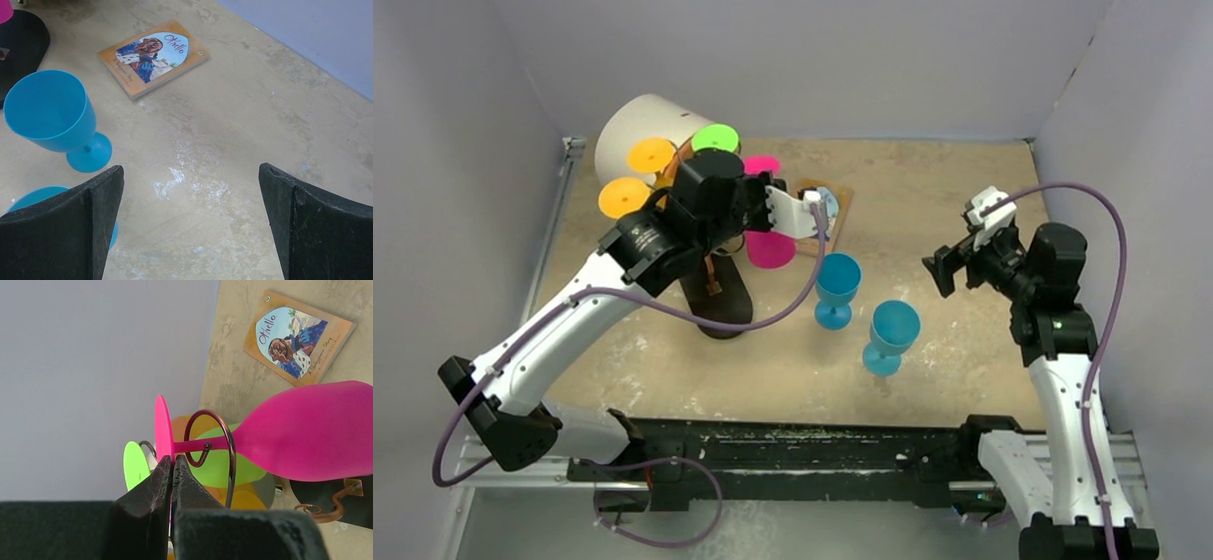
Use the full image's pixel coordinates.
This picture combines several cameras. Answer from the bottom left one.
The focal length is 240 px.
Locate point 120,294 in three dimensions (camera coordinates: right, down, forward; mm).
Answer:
(-143, -273, 513)

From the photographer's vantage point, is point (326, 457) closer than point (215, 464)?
Yes

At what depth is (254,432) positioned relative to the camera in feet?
0.52

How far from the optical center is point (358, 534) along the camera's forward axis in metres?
0.38

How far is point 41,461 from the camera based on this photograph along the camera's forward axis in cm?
54.4

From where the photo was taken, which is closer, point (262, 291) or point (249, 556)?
point (249, 556)

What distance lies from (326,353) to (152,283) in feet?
1.30

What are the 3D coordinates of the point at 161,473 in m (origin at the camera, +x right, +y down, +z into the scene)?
(-0.012, 0.024, 0.108)

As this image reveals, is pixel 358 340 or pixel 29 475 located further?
pixel 29 475

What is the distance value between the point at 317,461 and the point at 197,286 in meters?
0.57

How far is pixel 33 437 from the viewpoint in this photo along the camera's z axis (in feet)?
1.70

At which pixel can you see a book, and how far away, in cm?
[298,335], 43.1 cm

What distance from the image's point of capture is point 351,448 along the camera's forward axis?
0.522ft

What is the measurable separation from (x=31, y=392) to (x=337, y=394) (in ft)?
1.77

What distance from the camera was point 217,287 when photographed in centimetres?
61.1

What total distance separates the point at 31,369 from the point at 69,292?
0.17 meters

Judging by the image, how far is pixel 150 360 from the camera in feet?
1.97

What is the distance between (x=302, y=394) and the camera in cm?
16.9
